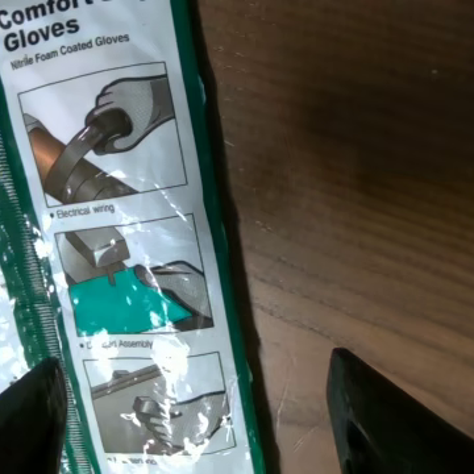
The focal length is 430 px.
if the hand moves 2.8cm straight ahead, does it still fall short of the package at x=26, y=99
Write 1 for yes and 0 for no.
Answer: 1
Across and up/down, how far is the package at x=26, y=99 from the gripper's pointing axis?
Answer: Left: 5.3cm, up: 5.4cm.
